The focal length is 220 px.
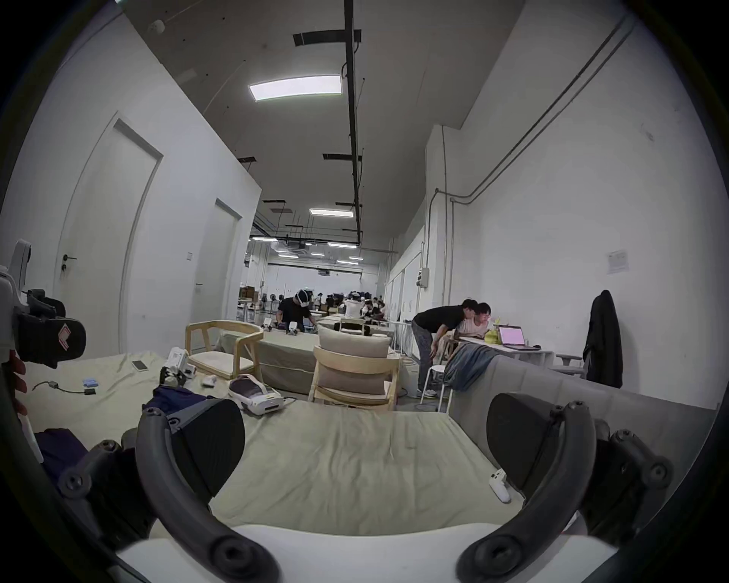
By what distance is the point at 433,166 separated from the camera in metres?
4.191

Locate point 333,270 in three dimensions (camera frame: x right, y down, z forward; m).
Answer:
(-1.110, -0.792, 7.649)

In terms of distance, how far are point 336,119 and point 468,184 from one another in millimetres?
3362

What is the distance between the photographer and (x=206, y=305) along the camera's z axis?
275.5cm

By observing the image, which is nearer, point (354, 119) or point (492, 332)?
point (492, 332)

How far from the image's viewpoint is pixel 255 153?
5.228 metres

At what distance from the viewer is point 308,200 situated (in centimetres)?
831.7

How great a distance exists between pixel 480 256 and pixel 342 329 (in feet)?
10.599

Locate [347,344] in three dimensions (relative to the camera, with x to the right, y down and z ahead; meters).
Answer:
(-0.094, 0.284, 1.142)

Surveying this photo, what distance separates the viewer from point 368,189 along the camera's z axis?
23.219 feet

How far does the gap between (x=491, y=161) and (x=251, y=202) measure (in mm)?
4359

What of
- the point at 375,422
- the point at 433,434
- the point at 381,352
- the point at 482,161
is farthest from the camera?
the point at 482,161

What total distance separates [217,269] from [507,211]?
14.598ft

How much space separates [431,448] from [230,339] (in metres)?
2.109

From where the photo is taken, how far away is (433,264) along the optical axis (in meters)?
3.847

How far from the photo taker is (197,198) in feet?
6.933

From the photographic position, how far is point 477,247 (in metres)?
3.332

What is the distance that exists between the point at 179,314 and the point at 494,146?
17.282ft

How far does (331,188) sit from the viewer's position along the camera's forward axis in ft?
24.036

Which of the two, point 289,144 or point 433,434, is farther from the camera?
point 289,144

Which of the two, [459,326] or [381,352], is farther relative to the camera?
[459,326]

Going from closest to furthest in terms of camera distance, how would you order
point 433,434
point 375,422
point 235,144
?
point 433,434 → point 375,422 → point 235,144

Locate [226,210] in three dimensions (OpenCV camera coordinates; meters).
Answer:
(-2.266, -1.339, 2.931)
